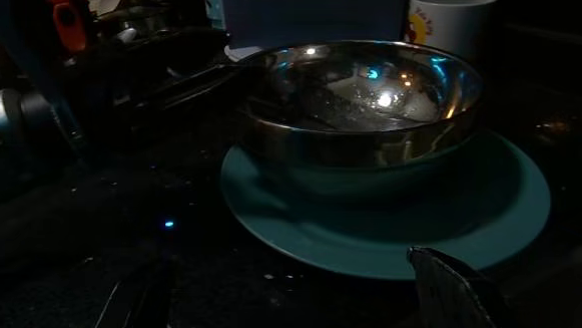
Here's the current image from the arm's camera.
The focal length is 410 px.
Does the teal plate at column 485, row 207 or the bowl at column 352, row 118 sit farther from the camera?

The bowl.

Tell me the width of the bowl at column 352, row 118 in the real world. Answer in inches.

5 in.

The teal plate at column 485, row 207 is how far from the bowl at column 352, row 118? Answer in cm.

11 cm.

